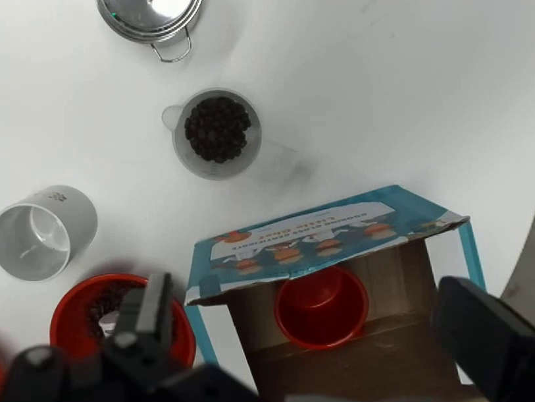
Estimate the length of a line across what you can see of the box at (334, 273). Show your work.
Actual span ≈ 20.4 cm
Edges: (331, 395), (337, 201)
Span in the image = √((337 - 331)² + (395 - 201)²) = 194 px
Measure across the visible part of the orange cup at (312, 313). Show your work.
Actual span ≈ 10.0 cm
Edges: (278, 325), (367, 295)
Span in the image = √((367 - 278)² + (325 - 295)²) = 94 px
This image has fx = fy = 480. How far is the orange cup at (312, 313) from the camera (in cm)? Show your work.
Depth = focal length · actual span / span in the image = 480 · 10.0 / 94 = 51.1 cm
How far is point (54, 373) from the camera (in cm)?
10.3
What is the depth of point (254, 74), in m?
0.514
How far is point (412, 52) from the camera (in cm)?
49.6
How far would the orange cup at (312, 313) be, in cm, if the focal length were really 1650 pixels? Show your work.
Depth = focal length · actual span / span in the image = 1650 · 10.0 / 94 = 175.5 cm
